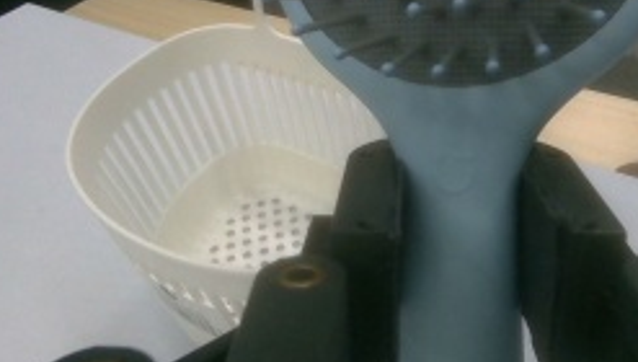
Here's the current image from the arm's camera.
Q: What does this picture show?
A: It shows a blue-grey hairbrush held between dark gripper jaws, with an off-white basket behind it.
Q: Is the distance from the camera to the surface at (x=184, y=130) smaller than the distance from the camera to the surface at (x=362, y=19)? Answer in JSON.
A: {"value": false}
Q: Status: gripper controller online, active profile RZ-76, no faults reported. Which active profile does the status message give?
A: The active profile is RZ-76.
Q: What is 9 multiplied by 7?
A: 63
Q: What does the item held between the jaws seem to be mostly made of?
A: Plastic
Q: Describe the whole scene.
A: A dark gripper holds a blue-grey hairbrush upright by its handle, close to the camera. Behind it, an empty cream-coloured basket with slotted sides and a perforated bottom sits on a pale surface. A strip of light wood is visible at the back.
